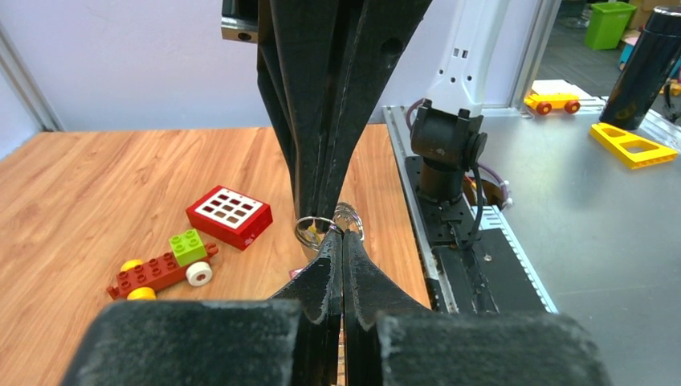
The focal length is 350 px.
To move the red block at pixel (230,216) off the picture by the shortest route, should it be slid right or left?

left

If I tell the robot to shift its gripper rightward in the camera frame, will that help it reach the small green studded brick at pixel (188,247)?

no

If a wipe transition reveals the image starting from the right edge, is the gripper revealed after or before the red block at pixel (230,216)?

before

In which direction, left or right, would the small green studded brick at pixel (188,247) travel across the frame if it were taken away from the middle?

left

